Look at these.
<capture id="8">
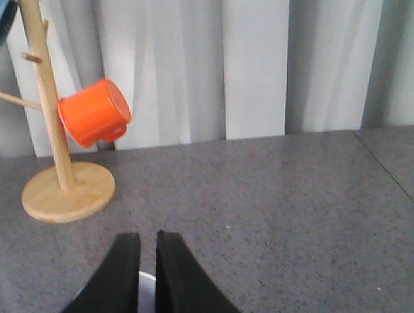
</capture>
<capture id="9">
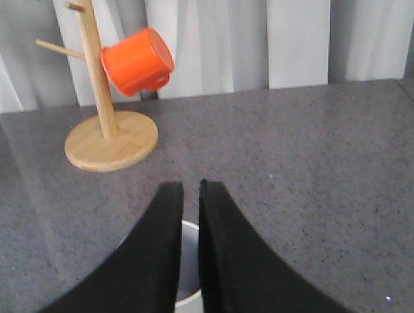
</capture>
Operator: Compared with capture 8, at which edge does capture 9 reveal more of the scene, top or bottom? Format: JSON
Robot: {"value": "bottom"}
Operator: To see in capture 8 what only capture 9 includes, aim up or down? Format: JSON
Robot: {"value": "down"}
